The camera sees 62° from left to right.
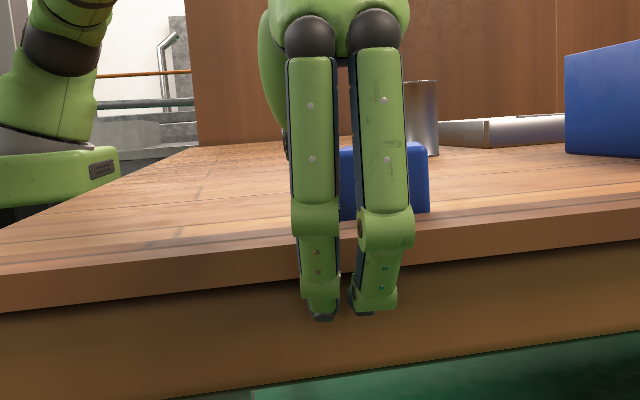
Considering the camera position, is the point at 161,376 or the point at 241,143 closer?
the point at 161,376

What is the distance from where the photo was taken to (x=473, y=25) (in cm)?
255.5

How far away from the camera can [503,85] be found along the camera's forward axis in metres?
2.62

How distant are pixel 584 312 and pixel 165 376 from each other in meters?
0.21

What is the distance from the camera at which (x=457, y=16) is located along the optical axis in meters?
2.54

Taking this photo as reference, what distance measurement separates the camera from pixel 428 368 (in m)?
2.08

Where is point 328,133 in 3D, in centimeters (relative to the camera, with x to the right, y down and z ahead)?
(0.3, -2.1, 17.2)

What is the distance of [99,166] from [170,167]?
0.518 feet

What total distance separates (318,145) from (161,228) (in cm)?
23.4

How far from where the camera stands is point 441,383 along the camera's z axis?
196.0 cm

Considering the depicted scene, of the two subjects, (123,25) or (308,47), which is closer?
(308,47)

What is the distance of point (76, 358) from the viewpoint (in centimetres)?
23.2

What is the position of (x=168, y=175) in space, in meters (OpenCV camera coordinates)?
(-0.244, -0.039, 0.858)

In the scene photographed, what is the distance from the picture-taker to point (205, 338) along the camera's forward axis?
240 mm

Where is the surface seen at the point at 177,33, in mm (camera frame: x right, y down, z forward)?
(-1684, -1967, 6295)

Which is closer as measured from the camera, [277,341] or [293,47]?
[293,47]

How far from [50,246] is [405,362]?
232mm

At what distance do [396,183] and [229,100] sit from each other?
2330 millimetres

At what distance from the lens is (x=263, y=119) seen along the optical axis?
2.45 m

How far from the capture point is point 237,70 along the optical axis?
2402 mm

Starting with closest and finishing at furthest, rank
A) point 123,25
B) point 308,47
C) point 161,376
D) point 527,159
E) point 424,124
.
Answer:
1. point 308,47
2. point 161,376
3. point 527,159
4. point 424,124
5. point 123,25

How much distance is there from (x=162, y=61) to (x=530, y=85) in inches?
178.00

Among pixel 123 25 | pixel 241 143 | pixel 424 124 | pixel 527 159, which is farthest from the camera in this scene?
pixel 123 25
